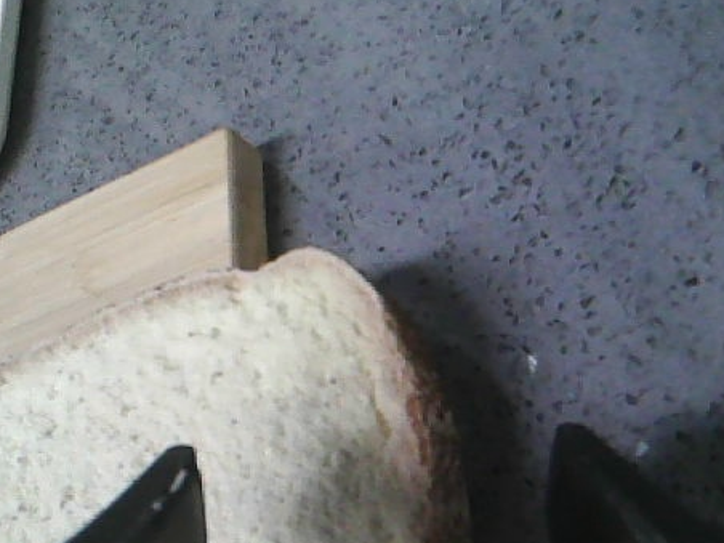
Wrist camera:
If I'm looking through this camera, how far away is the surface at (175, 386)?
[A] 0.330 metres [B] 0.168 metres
B
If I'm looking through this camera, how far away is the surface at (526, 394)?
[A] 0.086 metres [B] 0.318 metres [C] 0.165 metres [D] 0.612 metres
C
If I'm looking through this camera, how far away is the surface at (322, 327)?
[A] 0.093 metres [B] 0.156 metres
B
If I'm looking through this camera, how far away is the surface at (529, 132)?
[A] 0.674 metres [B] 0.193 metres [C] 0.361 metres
B
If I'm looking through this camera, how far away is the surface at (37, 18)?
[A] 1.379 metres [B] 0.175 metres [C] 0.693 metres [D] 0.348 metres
D
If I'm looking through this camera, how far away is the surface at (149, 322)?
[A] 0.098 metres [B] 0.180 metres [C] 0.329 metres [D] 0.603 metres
B
